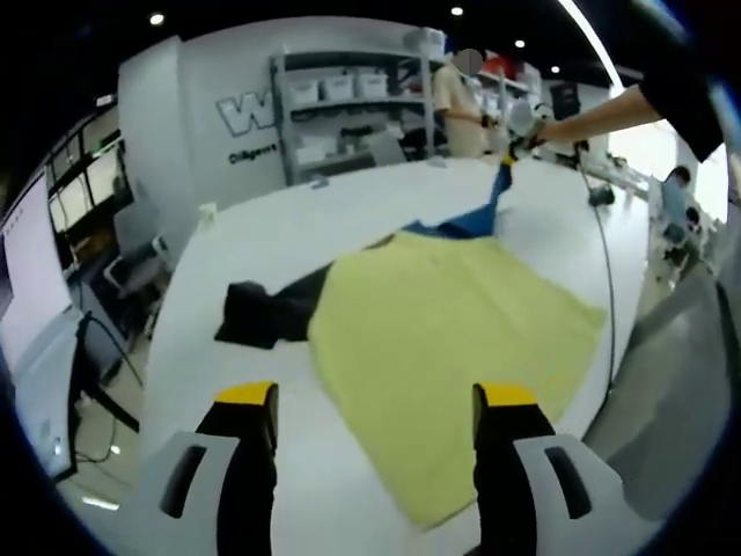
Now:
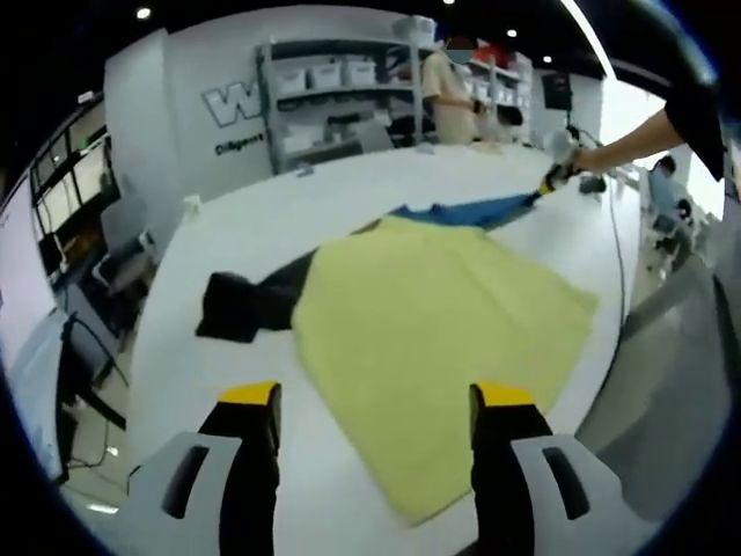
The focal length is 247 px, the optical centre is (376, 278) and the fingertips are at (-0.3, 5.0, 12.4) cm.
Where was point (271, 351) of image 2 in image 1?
[289, 360]
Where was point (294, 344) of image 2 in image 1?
[310, 354]
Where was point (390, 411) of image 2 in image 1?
[400, 419]
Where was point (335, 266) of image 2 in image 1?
[350, 280]
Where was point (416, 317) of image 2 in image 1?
[426, 329]
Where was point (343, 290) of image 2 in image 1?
[357, 303]
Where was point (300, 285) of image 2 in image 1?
[316, 298]
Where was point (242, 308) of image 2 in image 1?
[260, 319]
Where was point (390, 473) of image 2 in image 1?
[400, 479]
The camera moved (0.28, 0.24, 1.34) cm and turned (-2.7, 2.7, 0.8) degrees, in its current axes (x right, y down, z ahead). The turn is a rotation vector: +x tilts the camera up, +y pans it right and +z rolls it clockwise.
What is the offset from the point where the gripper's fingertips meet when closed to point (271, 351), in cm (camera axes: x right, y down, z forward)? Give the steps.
Match in image 1: (289, 360)
Lens distortion: small
With the camera's turn undone = (289, 360) rotated by (2.7, -2.7, -0.8) degrees = (278, 350)
Parallax in x = 278 - 271 = 7 px, too small to triangulate
Depth ≈ 25.8 cm
Right of the camera ≈ -12.1 cm
Down from the camera ≈ 8.4 cm
Offset = (right, down, depth) - fingertips = (-12.1, 8.4, 25.8) - (-0.3, 5.0, 12.4) = (-11.8, 3.4, 13.4) cm
Would closing now pinch that exact spot? no
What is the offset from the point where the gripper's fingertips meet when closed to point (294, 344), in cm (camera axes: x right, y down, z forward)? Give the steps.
Match in image 1: (310, 354)
Lens distortion: small
With the camera's turn undone = (310, 354) rotated by (2.7, -2.7, -0.8) degrees = (299, 343)
Parallax in x = 299 - 294 = 5 px, too small to triangulate
Depth ≈ 26.6 cm
Right of the camera ≈ -9.4 cm
Down from the camera ≈ 7.6 cm
Offset = (right, down, depth) - fingertips = (-9.4, 7.6, 26.6) - (-0.3, 5.0, 12.4) = (-9.1, 2.6, 14.2) cm
Would closing now pinch that exact spot? no
